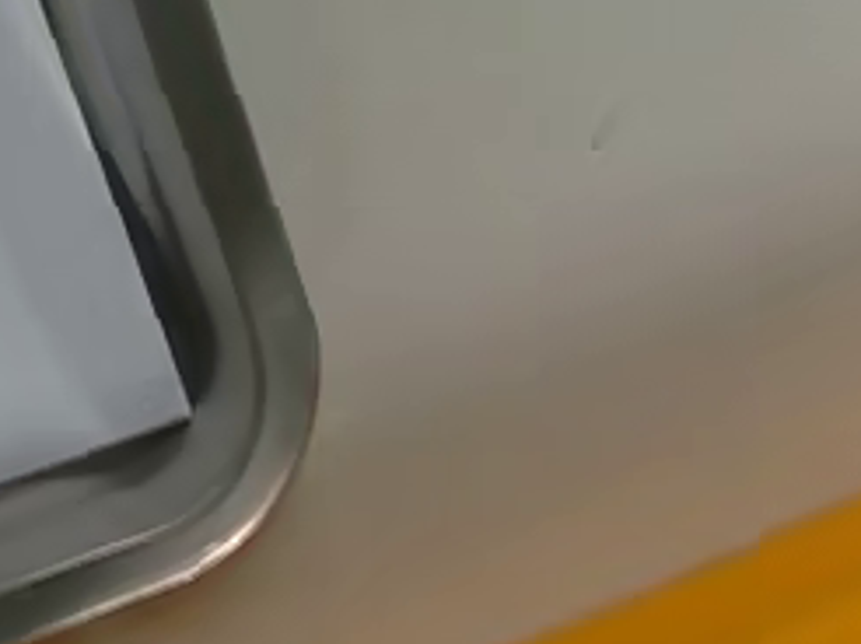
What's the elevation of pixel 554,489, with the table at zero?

0 millimetres

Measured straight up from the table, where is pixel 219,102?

32 millimetres

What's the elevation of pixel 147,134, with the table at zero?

17 millimetres

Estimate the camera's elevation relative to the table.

266 millimetres

